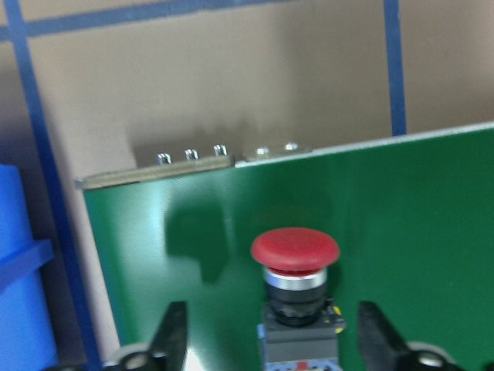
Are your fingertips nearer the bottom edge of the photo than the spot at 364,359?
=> no
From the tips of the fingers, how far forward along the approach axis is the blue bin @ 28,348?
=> 2.5 inches
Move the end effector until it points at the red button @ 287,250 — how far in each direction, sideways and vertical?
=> right 0.3 inches; up 0.9 inches
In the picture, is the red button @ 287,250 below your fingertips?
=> no
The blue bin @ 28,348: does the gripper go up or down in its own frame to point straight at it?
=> down
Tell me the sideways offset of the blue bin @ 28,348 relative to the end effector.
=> left 6.1 inches
